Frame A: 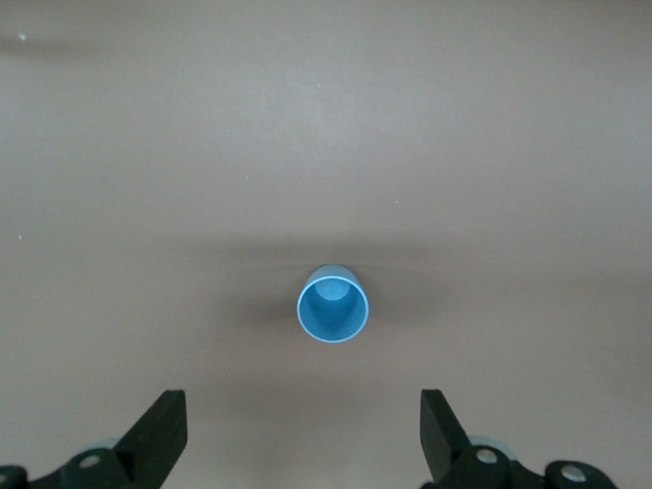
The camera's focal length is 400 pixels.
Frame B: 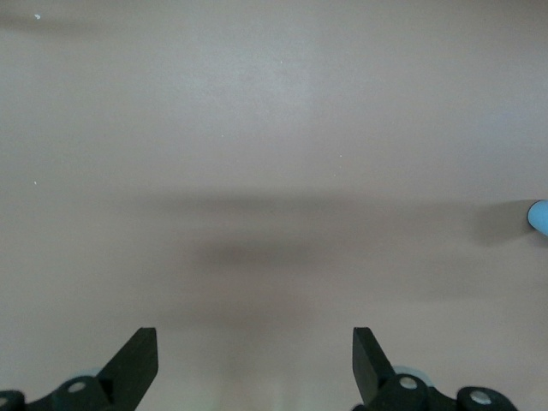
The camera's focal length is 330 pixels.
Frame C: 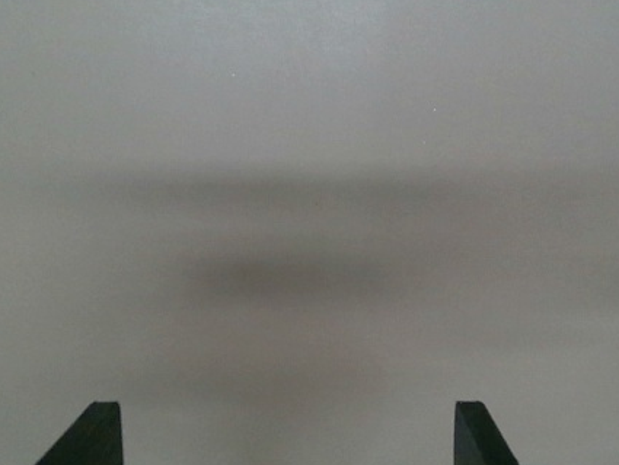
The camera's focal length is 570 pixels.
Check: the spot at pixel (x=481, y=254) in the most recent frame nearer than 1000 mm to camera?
Yep
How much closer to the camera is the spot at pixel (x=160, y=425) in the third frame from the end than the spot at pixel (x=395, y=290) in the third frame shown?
467 mm
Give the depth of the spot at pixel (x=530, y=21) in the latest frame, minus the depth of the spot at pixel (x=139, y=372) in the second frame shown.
379 mm
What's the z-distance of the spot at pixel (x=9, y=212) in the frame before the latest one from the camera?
About 536 mm
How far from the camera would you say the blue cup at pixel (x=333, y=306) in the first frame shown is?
About 528 mm
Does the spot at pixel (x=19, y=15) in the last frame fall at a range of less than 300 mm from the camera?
Nope
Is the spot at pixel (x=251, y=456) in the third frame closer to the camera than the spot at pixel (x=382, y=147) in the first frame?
Nope
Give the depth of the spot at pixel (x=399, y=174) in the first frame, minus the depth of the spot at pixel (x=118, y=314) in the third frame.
-85 mm
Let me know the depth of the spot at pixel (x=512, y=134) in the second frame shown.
About 556 mm
